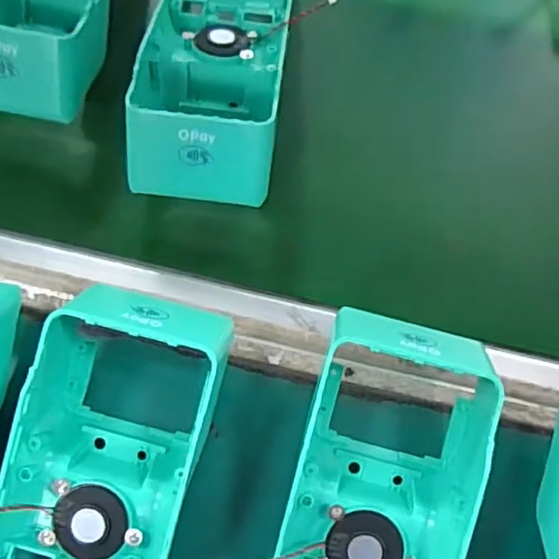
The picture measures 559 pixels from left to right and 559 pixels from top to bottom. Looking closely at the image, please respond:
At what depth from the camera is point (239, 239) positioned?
365mm

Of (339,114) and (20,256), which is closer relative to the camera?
(20,256)

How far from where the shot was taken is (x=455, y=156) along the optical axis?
434 mm

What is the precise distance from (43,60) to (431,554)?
329 millimetres

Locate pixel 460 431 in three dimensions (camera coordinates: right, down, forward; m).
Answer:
(0.091, 0.077, 0.304)

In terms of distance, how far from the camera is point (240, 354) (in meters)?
0.332

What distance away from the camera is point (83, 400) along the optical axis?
0.312 meters

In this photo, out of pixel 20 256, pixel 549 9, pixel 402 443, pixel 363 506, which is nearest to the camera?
pixel 363 506

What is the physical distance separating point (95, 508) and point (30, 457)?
0.126 feet

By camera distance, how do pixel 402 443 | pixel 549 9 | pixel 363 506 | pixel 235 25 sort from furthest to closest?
pixel 549 9 > pixel 235 25 > pixel 402 443 > pixel 363 506

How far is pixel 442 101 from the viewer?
1.427 ft

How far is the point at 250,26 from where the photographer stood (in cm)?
40.6

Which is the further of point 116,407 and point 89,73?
point 89,73

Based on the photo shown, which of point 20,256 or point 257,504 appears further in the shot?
point 20,256

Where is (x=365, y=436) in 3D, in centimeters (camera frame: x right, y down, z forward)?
(4.4, 8.2, 31.3)

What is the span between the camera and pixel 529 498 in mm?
294

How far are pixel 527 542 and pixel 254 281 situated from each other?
195mm

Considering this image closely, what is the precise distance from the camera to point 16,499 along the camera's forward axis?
0.269 metres

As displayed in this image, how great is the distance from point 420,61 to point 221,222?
18.6cm

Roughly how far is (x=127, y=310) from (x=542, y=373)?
8.91 inches

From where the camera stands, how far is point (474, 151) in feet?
1.433

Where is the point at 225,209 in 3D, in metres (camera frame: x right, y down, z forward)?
(-0.032, -0.041, 0.373)
